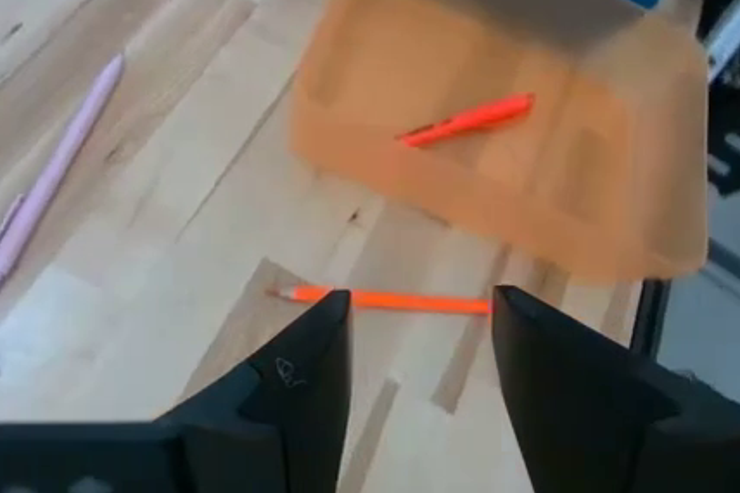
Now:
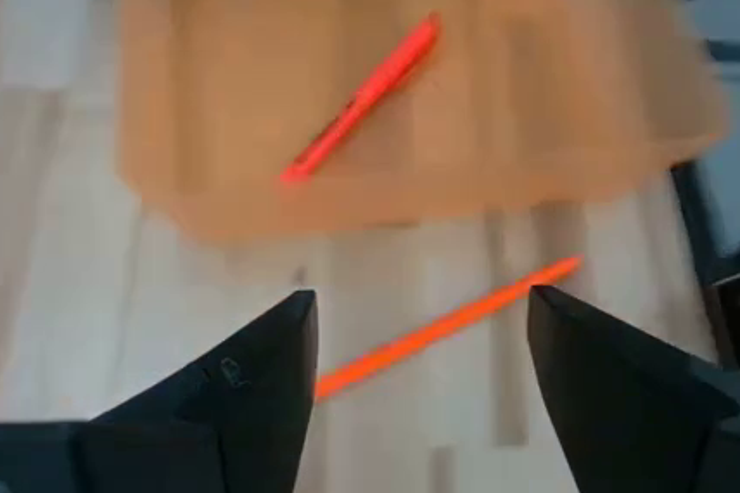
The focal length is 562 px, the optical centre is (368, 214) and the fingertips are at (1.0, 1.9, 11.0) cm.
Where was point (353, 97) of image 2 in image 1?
[450, 118]
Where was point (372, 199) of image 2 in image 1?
[435, 189]
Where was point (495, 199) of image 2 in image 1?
[514, 236]
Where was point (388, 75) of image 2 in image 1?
[481, 116]
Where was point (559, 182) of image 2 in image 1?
[564, 247]
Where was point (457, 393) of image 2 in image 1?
[423, 352]
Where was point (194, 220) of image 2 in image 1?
[307, 134]
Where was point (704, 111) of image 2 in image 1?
[687, 251]
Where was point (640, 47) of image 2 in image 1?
[664, 193]
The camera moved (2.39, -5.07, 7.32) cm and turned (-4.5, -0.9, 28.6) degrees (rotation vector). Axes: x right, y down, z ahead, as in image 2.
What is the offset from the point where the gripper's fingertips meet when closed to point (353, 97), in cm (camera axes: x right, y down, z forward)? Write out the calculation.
Same point in image 1: (450, 118)
Lens distortion: small
With the camera's turn undone = (450, 118) rotated by (4.5, 0.9, -28.6) degrees = (392, 43)
Disparity in y = 43 - 97 = -54 px
Pixels from centre = 43 - 214 = -171 px
Depth = (focal length × move down - pixels from centre × move ahead) / disparity = (562 × (-5.07) - (-171) × 7.32) / (-54) = (-2849.34 - (-1251.72)) / (-54) = -1597.62 / (-54) = 29.6 cm
Right of the camera = (x - centre x) × depth / focal length = (353 - 368) × 29.6 / 562 = -0.8 cm
Down from the camera = (y - centre y) × depth / focal length = (97 - 214) × 29.6 / 562 = -6.2 cm
From the fingertips = (right, down, depth) - fingertips = (-0.8, -6.2, 29.6) - (1.0, 1.9, 11.0) = (-1.8, -8.1, 18.6) cm
Between the fingers? no
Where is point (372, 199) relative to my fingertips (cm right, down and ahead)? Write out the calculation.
Same point in image 1: (435, 189)
Lens distortion: small
With the camera's turn undone = (435, 189) rotated by (4.5, 0.9, -28.6) degrees = (413, 115)
Disparity in y = 115 - 199 = -84 px
Pixels from centre = 115 - 214 = -99 px
Depth = (focal length × move down - pixels from centre × move ahead) / disparity = (562 × (-5.07) - (-99) × 7.32) / (-84) = (-2849.34 - (-724.68)) / (-84) = -2124.66 / (-84) = 25.3 cm
Right of the camera = (x - centre x) × depth / focal length = (372 - 368) × 25.3 / 562 = 0.2 cm
Down from the camera = (y - centre y) × depth / focal length = (199 - 214) × 25.3 / 562 = -0.7 cm
From the fingertips = (right, down, depth) - fingertips = (0.2, -0.7, 25.3) - (1.0, 1.9, 11.0) = (-0.8, -2.6, 14.3) cm
Between the fingers? no
